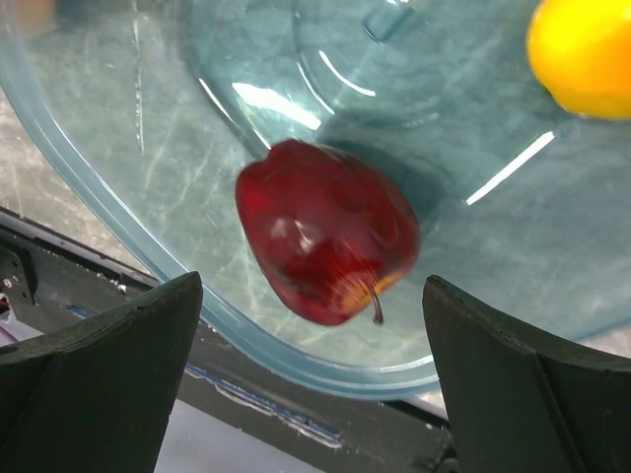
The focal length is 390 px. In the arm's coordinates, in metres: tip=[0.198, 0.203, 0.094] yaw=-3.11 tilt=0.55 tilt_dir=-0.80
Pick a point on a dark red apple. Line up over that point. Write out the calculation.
Dark red apple: at (325, 241)
Going straight down, the gripper lands at: (319, 270)
Gap right in the image ≈ 0.000 m
Gap up in the image ≈ 0.011 m
Image right, in the arm's axes = (cos(yaw), sin(yaw)) = (cos(-3.11), sin(-3.11)) = (-1.000, -0.032)
Image up, in the arm's axes = (-sin(yaw), cos(yaw)) = (0.032, -1.000)
Move = gap right × image right + gap up × image up = 0.000 × (-1.000, -0.032) + 0.011 × (0.032, -1.000) = (0.000, -0.011) m
Goal = tip + move = (0.198, 0.203) + (0.000, -0.011) = (0.198, 0.192) m
Distance to move = √(0.000² + (-0.011)²) = 0.011 m
Lined up to begin with (within 0.02 m)? 0.011 < 0.02, so yes
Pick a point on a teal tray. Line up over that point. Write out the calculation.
Teal tray: at (100, 148)
Going straight down, the gripper lands at: (319, 270)
Gap right in the image ≈ -0.203 m
Gap up in the image ≈ 0.013 m
Image right, in the arm's axes = (cos(yaw), sin(yaw)) = (cos(-3.11), sin(-3.11)) = (-1.000, -0.032)
Image up, in the arm's axes = (-sin(yaw), cos(yaw)) = (0.032, -1.000)
Move = gap right × image right + gap up × image up = -0.203 × (-1.000, -0.032) + 0.013 × (0.032, -1.000) = (0.203, -0.007) m
Goal = tip + move = (0.198, 0.203) + (0.203, -0.007) = (0.401, 0.196) m
Distance to move = √(0.203² + (-0.007)²) = 0.203 m
Lined up to begin with (within 0.02 m)? 0.203 ≥ 0.02, so no
